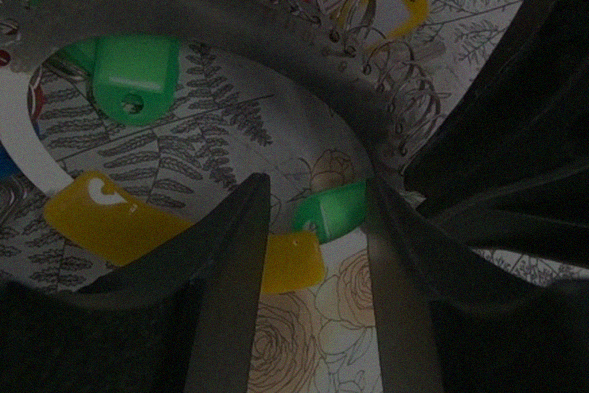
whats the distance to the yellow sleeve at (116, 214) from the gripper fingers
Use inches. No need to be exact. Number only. 2
